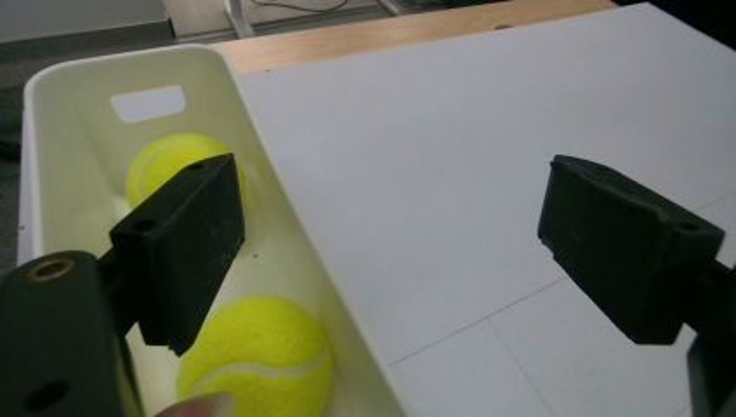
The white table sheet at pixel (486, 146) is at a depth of 34cm.
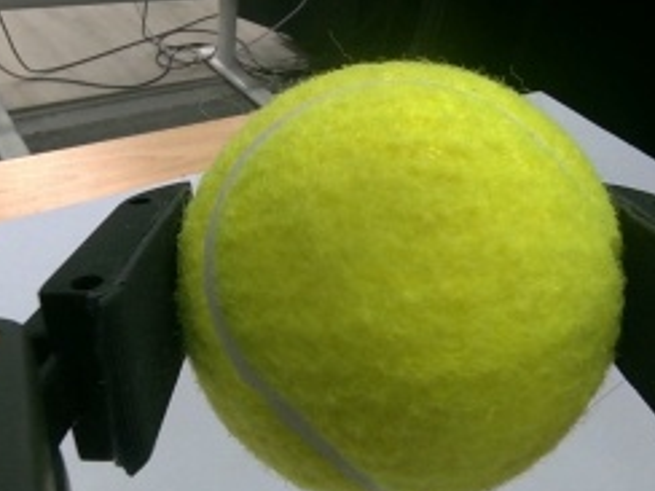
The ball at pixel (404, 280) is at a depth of 8cm.
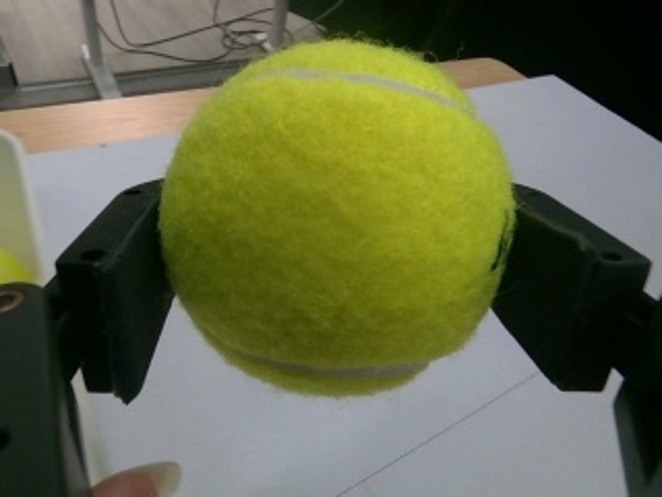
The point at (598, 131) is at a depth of 56cm.
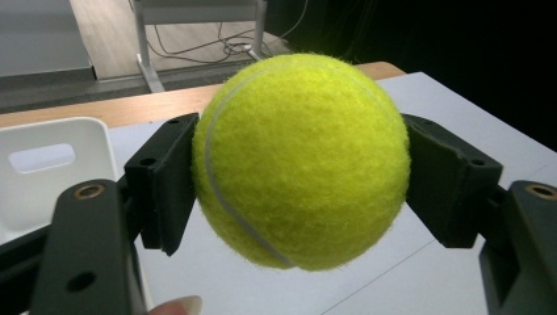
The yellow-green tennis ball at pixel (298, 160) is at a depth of 8cm.
